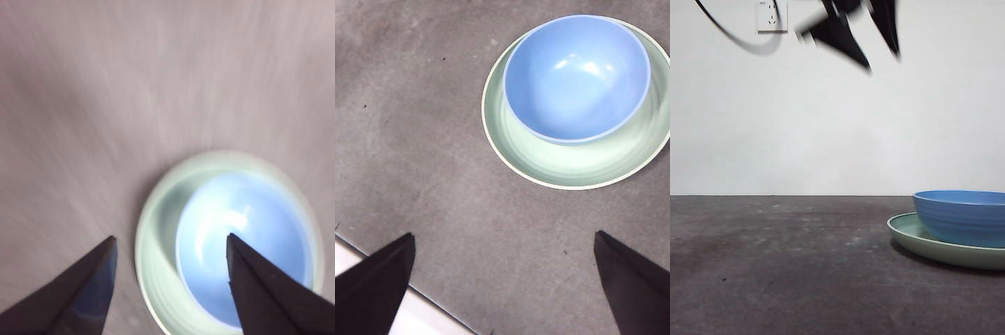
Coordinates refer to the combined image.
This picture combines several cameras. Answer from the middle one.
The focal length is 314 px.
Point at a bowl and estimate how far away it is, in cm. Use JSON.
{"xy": [577, 76], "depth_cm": 36.6}
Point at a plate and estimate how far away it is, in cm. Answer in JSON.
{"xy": [569, 164], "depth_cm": 33.3}
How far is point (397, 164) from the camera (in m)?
0.380
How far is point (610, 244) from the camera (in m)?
0.108
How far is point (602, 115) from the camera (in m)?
0.343
